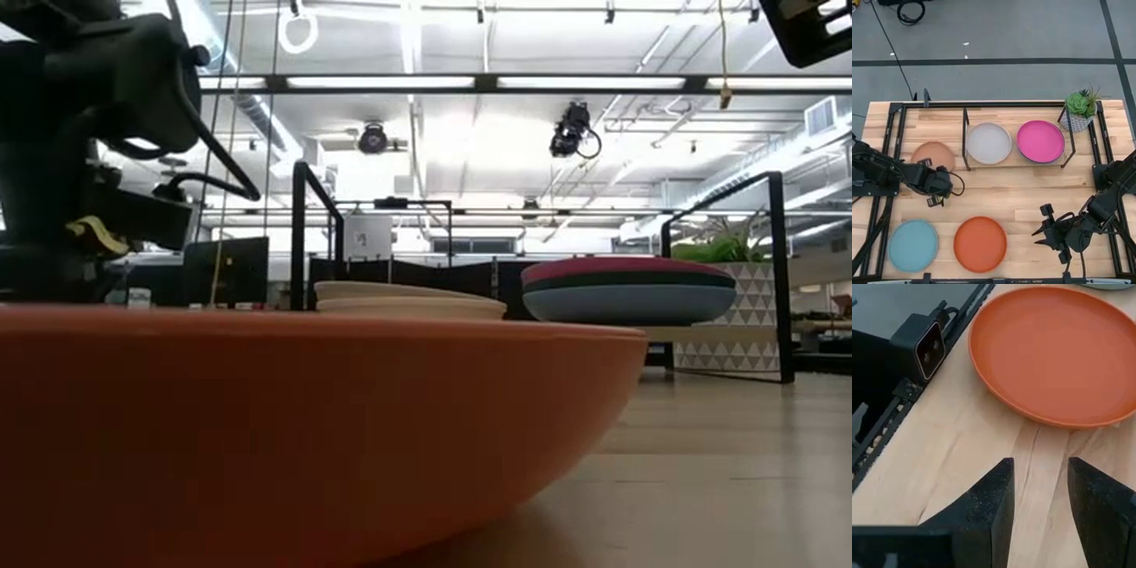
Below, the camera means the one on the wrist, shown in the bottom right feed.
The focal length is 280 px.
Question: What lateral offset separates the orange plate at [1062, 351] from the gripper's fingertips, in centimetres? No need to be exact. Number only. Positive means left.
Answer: -4

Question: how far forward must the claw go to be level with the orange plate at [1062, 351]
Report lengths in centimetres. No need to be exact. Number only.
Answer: 22

